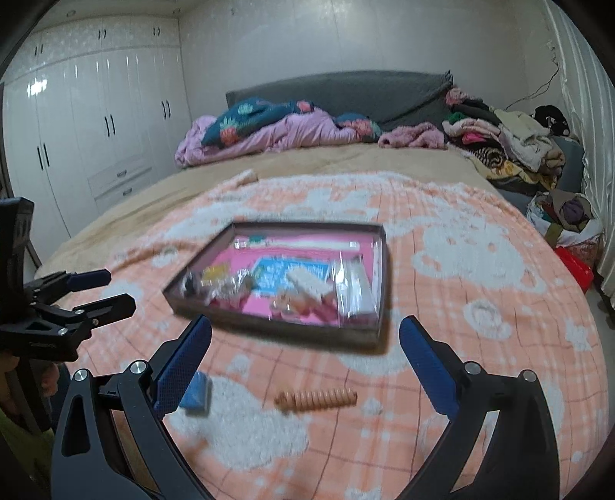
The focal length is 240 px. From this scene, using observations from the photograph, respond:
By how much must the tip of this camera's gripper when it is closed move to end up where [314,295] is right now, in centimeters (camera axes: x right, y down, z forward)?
(1.0, 1.3, 14.0)

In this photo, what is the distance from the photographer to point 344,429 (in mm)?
168

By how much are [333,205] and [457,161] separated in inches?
32.00

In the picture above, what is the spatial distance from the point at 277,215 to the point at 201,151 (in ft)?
4.264

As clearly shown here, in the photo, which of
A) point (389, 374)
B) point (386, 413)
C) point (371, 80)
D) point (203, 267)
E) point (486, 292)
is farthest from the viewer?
point (371, 80)

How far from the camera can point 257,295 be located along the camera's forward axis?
0.328 m

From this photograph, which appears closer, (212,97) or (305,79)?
(305,79)

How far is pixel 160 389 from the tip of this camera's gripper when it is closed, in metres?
0.087

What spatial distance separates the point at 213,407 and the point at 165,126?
2.922m

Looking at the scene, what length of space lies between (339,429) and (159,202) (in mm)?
1049

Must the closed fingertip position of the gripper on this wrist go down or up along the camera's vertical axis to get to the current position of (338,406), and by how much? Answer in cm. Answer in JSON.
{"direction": "down", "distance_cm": 10.9}

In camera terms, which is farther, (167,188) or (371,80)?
(371,80)

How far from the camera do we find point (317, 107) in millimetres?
1768

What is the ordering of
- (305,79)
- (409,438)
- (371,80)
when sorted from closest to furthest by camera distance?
1. (409,438)
2. (371,80)
3. (305,79)

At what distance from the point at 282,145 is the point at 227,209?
986 mm

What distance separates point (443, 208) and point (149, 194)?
136.0cm

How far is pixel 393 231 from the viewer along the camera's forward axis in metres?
0.440

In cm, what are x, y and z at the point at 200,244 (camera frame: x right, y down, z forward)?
(-21.5, -1.7, 45.0)

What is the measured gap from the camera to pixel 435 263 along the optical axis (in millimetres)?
339

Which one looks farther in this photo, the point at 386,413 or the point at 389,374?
the point at 389,374

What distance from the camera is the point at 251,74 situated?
6.308ft

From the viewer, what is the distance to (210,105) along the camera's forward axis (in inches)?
88.56

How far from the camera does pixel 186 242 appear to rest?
1.494 ft

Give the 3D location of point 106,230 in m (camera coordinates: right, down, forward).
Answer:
(-0.847, -0.095, 0.740)

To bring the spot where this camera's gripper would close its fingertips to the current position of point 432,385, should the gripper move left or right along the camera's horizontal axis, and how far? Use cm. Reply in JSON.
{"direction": "right", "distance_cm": 4.6}

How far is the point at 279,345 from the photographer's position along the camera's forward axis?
25.4cm

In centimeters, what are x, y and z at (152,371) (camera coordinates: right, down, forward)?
(-5.4, 4.2, 6.3)
